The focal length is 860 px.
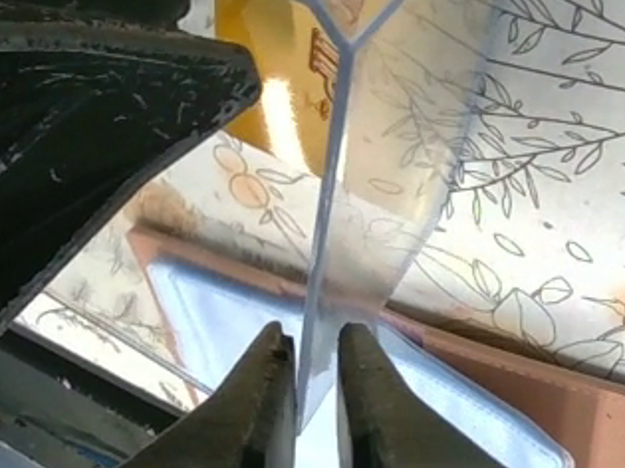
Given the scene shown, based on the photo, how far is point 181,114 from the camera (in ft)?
0.50

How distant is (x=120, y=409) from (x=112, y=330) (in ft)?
0.23

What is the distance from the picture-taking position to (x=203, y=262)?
24.9cm

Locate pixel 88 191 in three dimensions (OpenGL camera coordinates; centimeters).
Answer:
(-3.9, 0.8, -15.2)

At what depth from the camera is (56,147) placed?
14.2 cm

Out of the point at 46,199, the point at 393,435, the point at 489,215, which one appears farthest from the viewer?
the point at 489,215

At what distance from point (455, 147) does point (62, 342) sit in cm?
24.0

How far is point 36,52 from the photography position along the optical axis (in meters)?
0.13

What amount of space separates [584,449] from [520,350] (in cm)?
2.9

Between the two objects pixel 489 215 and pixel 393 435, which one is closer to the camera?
pixel 393 435

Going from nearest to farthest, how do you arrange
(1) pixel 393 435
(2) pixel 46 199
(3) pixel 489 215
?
(1) pixel 393 435, (2) pixel 46 199, (3) pixel 489 215

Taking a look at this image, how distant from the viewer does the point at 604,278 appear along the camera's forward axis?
176 mm

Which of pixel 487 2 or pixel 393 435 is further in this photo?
pixel 487 2

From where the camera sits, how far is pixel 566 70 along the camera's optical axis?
149mm

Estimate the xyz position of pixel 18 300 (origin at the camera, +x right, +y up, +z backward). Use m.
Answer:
(-0.049, -0.011, -0.144)

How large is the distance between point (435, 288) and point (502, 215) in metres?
0.03

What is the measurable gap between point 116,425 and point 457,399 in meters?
0.23

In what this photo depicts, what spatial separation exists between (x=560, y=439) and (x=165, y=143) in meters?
0.12

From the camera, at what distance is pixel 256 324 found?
24.5cm

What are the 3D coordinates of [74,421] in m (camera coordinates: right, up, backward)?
(-0.116, -0.091, -0.419)

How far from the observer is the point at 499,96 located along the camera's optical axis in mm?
160

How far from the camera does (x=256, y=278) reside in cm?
23.9

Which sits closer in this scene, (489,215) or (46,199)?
(46,199)
